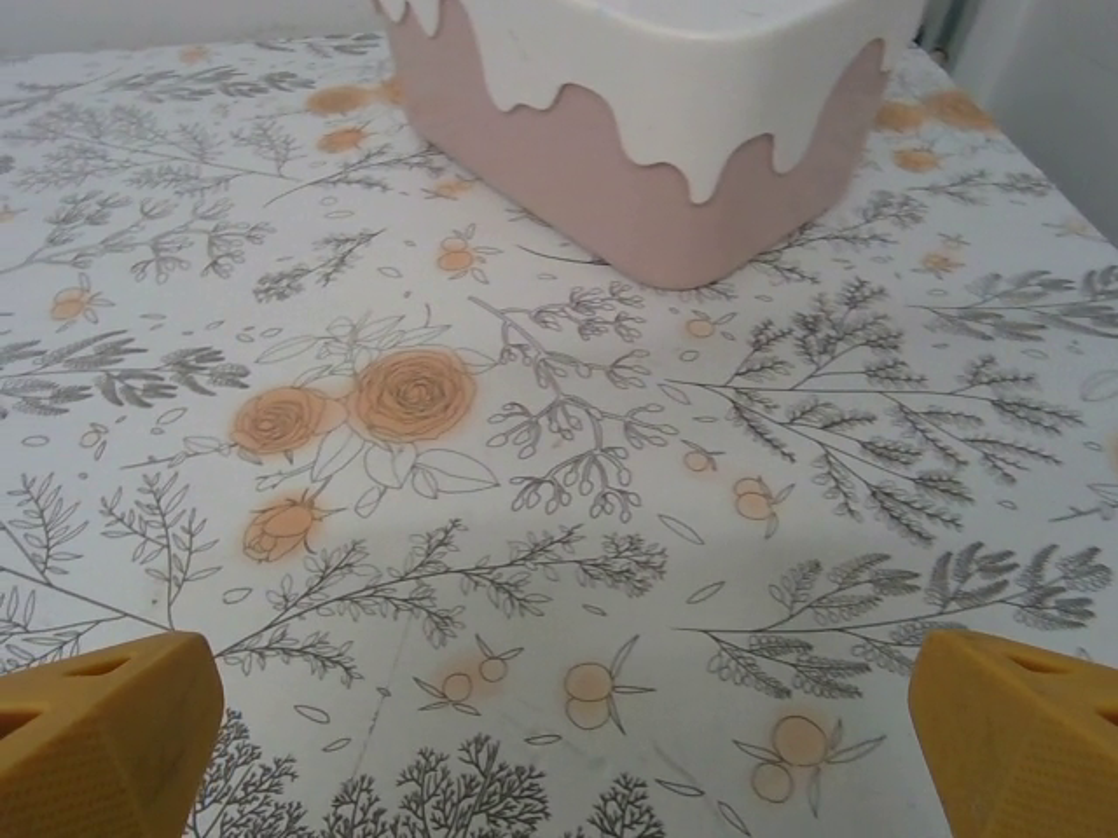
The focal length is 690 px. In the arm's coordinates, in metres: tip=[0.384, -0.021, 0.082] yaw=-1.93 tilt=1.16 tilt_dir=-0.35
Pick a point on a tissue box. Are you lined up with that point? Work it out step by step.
Tissue box: at (664, 124)
Spot straight below the gripper: (575, 785)
Error right in the picture ≈ 0.029 m
Error up in the picture ≈ 0.150 m
Picture right, in the arm's axes = (cos(yaw), sin(yaw)) = (cos(-1.93), sin(-1.93)) = (-0.352, -0.936)
Picture up, in the arm's axes = (-sin(yaw), cos(yaw)) = (0.936, -0.352)
Move = error right × picture right + error up × picture up = 0.029 × (-0.352, -0.936) + 0.150 × (0.936, -0.352) = (0.130, -0.080) m
New position = tip + move = (0.384, -0.021) + (0.130, -0.080) = (0.514, -0.101) m
Distance to move = √(0.130² + (-0.080)²) = 0.153 m
Lined up (within 0.02 m)? 0.153 ≥ 0.02, so no
